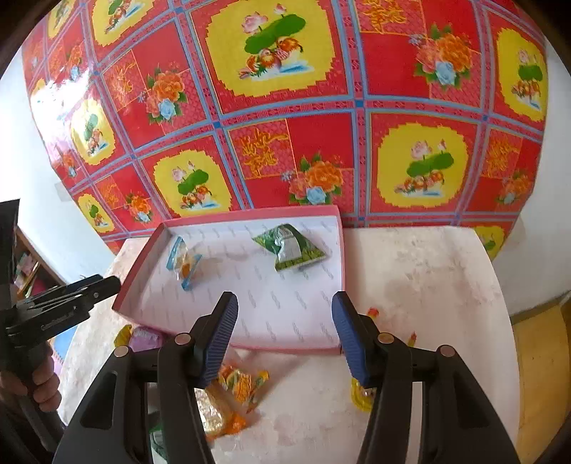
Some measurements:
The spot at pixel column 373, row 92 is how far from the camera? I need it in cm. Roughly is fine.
16

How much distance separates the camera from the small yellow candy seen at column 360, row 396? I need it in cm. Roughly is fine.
13

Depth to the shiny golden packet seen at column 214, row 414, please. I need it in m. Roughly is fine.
0.13

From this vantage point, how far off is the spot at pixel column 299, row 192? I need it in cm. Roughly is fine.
26

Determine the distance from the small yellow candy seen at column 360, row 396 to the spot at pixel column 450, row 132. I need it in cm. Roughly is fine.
26

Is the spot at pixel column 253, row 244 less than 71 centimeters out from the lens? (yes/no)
Yes.

